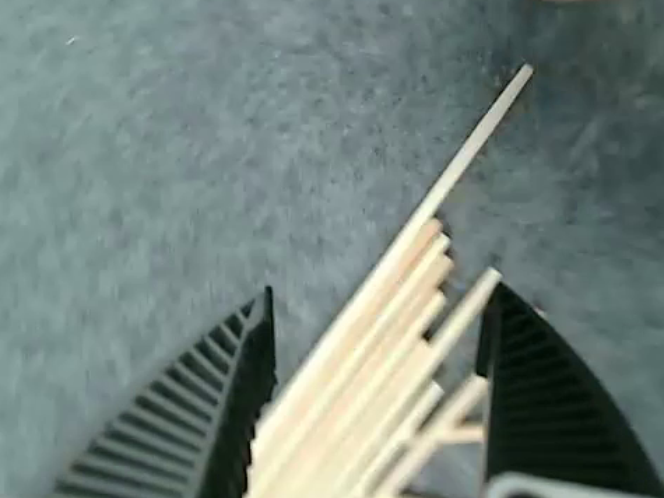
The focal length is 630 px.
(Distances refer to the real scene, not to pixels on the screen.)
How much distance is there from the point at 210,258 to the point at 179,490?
0.675ft

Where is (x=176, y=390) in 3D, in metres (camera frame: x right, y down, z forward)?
(-0.024, 0.022, 0.100)

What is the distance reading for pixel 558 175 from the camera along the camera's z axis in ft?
0.78

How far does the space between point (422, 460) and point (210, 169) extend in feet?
0.50

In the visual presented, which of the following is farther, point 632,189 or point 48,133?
point 48,133

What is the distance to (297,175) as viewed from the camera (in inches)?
10.62

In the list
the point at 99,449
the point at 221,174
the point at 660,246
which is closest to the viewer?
the point at 99,449

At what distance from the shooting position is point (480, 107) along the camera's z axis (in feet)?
0.81

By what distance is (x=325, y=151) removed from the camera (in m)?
0.27

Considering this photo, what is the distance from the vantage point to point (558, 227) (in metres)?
0.24

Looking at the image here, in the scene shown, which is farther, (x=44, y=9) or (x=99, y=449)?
(x=44, y=9)

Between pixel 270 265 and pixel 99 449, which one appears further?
pixel 270 265

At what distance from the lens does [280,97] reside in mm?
273

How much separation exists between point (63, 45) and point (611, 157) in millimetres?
261

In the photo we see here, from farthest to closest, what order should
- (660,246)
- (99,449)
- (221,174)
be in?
(221,174) → (660,246) → (99,449)

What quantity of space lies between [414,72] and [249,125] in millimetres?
75

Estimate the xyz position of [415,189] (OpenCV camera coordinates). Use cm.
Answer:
(3.4, -2.4, 25.3)

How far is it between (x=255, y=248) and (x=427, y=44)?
0.11 metres

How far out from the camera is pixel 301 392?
10.41 inches

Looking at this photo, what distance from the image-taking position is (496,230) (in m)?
0.24

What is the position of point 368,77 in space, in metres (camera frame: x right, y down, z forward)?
(0.015, -0.071, 0.261)

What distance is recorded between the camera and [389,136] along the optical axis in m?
0.26

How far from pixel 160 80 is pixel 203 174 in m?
0.05
